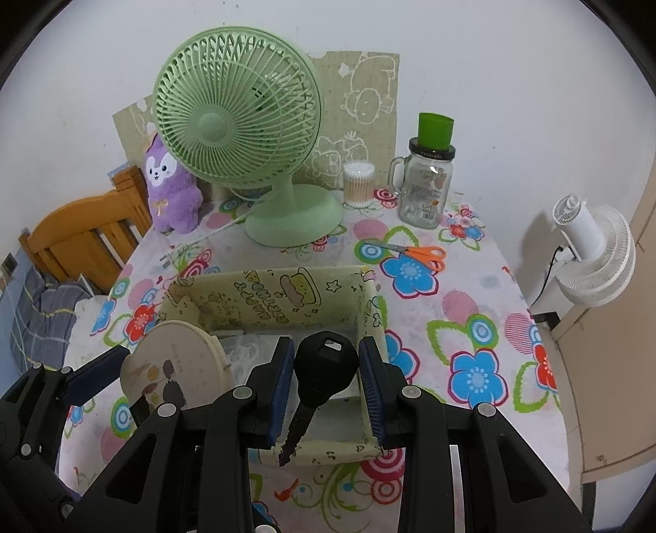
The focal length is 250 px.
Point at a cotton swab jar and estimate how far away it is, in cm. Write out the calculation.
Location: (358, 180)
Edges: (343, 184), (374, 184)
Apparent size = 374 - 343 = 31 px
Physical size ≈ 5.3 cm
Distance from the camera = focal length × physical size / apparent size = 250 × 5.3 / 31 = 42.7 cm
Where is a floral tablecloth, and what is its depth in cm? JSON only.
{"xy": [451, 311], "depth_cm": 29.1}
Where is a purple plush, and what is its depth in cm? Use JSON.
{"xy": [170, 184], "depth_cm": 37.6}
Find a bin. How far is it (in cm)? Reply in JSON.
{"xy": [245, 349], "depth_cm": 24.1}
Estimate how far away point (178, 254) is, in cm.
40.0
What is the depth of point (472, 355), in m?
0.248
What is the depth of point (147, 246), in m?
0.430
